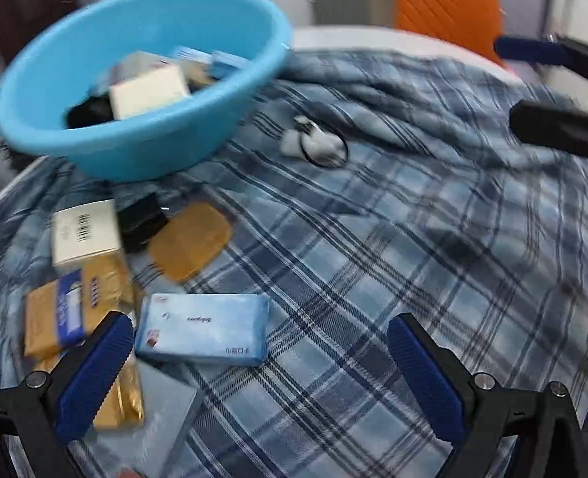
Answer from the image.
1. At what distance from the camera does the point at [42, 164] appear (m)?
0.303 m
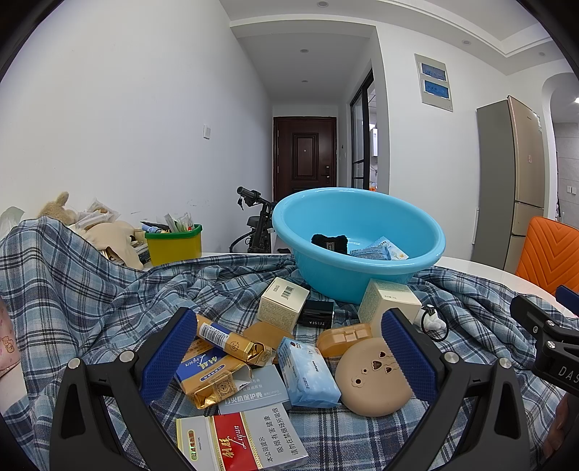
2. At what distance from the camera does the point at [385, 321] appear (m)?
0.098 m
